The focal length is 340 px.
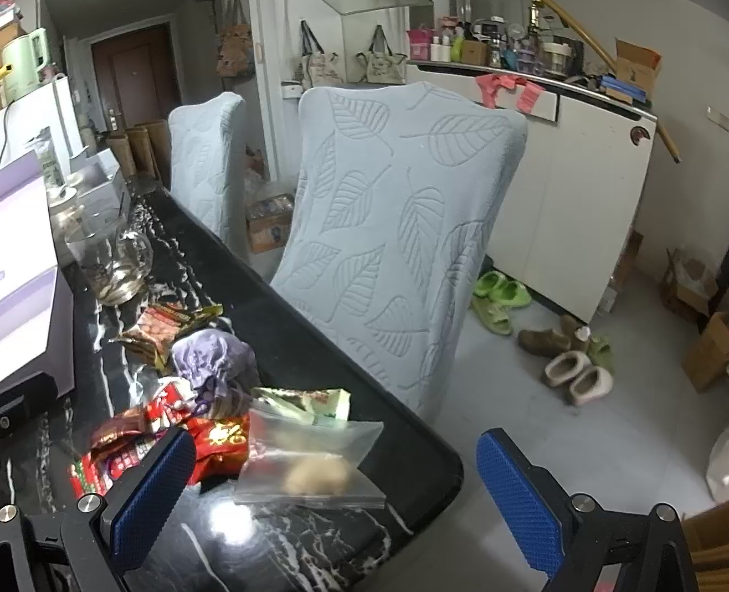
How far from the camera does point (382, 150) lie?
52.9 centimetres

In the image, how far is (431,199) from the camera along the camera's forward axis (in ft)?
1.563

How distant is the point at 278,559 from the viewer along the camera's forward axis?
16.0 cm

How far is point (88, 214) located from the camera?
19.69 inches

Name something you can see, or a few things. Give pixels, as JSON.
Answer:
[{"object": "clear zip bag", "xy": [311, 461]}]

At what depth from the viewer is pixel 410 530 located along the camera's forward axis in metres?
0.182

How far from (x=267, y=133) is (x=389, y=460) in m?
2.139

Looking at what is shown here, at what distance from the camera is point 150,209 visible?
62.2cm

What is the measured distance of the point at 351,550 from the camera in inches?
6.61

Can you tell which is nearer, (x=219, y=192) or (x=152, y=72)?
(x=219, y=192)

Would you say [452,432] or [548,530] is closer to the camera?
[548,530]

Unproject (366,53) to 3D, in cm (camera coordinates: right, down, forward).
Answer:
(5.7, -174.1, 199.9)

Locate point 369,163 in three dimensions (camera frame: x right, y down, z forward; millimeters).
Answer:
(11, -224, 546)

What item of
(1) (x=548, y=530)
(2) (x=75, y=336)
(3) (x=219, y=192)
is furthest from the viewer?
(3) (x=219, y=192)

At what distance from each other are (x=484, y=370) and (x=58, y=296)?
1.276 meters

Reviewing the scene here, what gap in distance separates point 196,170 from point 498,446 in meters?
0.925

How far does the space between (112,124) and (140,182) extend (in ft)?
10.189

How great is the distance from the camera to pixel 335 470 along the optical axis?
0.189m
